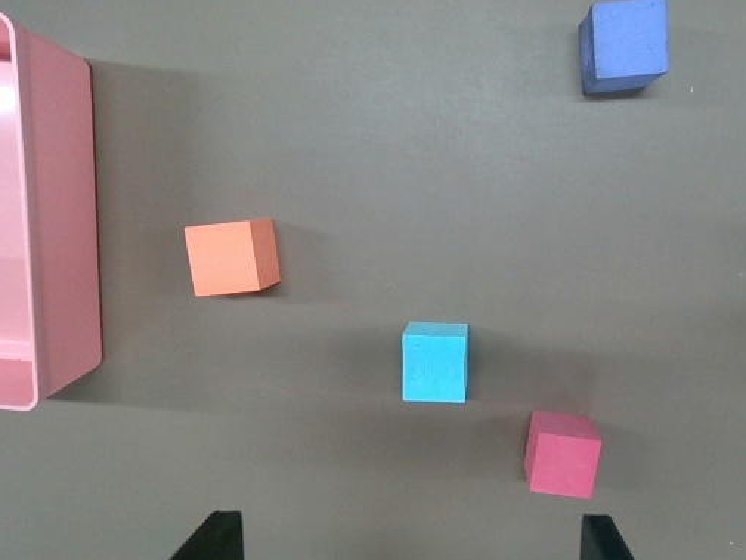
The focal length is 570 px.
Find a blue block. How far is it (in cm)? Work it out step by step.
Location: (625, 46)
Opposite edges: (620, 0), (627, 88)
Span in pixels = sqrt((627 - 620)^2 + (88 - 0)^2) = 88 px
True span ≈ 6.9 cm
Distance = focal length * true span / span in pixels = 570 * 6.9 / 88 = 44.7 cm
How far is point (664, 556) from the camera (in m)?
0.607
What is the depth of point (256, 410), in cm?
59.1
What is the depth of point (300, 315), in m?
0.571
